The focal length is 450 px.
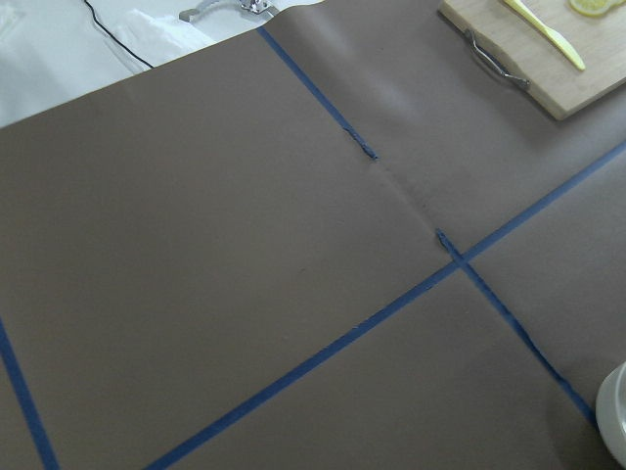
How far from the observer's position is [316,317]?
0.430 meters

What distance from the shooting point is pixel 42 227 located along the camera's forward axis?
1.462ft

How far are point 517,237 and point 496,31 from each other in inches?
11.98

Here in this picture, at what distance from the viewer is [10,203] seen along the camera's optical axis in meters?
0.454

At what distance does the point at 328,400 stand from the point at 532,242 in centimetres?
27.7

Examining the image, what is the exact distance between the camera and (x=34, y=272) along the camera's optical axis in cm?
42.5

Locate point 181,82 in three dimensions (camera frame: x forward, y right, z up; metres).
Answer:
(0.545, -0.158, 0.185)

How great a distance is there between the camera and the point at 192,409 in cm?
38.5

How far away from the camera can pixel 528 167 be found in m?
0.533

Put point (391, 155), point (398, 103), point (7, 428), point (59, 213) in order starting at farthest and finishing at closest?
1. point (398, 103)
2. point (391, 155)
3. point (59, 213)
4. point (7, 428)

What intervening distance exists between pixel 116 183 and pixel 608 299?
523 mm

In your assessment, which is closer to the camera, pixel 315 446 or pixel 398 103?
pixel 315 446

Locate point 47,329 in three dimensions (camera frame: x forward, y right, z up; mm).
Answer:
(403, -236, -82)

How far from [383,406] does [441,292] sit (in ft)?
0.416

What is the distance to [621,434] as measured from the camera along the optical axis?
36.6cm

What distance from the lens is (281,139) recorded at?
52.0cm

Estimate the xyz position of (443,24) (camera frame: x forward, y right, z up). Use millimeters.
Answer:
(634, 181, 296)

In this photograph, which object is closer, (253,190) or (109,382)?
(109,382)

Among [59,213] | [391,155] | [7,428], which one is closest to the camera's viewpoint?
[7,428]

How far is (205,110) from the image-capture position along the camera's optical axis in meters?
0.529

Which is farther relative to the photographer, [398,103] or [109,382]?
[398,103]

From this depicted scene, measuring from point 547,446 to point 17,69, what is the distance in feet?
2.772

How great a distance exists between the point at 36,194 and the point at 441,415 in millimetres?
446
